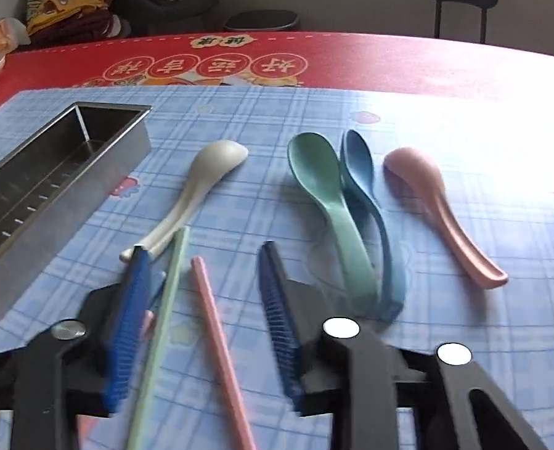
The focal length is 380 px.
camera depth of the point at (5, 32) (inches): 24.4
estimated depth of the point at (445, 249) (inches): 8.9
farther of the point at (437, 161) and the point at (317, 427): point at (437, 161)
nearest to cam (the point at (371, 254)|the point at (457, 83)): point at (371, 254)
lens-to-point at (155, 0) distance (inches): 35.8
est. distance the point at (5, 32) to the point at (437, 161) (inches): 35.2
